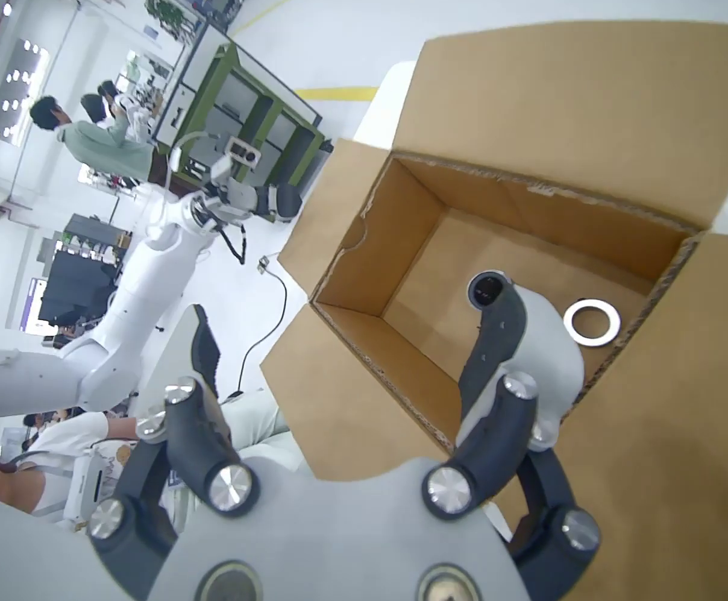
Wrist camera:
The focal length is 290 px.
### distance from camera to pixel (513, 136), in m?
0.24

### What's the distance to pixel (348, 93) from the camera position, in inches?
76

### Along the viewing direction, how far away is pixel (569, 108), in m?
0.21

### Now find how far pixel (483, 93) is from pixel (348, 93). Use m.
2.11

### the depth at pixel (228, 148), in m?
0.43

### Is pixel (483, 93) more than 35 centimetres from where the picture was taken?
no

